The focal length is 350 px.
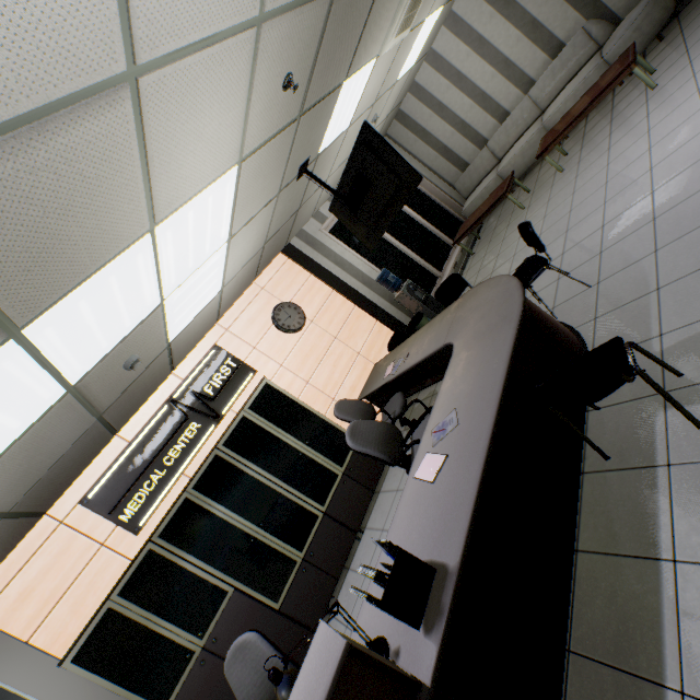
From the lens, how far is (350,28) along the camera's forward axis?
3.25m

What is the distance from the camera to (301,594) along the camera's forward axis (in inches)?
157

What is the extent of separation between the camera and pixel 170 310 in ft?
11.4

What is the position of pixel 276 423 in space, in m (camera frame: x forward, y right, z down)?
(4.64, -0.98, 0.98)

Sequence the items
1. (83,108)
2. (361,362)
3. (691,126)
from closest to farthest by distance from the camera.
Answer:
1. (83,108)
2. (691,126)
3. (361,362)

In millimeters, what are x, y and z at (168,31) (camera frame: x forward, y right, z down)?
(1561, -807, -1422)

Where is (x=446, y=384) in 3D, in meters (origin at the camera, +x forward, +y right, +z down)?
(3.10, 0.86, 0.30)

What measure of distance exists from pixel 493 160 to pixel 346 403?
7080mm

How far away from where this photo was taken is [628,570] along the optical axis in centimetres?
180

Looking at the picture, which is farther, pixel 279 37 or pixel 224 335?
pixel 224 335

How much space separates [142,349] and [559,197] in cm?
619

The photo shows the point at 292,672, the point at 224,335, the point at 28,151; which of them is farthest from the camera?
the point at 224,335

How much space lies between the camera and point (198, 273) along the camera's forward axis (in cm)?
355

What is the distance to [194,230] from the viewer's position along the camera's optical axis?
2.90m

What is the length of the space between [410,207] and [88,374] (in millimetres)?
7846

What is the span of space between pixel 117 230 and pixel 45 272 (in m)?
0.46

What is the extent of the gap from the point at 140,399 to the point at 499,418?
4.12 m

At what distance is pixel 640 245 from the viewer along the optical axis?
319 cm

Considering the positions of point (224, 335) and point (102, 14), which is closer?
point (102, 14)

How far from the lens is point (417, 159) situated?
9203 mm

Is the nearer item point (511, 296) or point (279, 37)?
point (279, 37)

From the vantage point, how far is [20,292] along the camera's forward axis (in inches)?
67.0

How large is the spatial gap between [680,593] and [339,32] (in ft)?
14.7
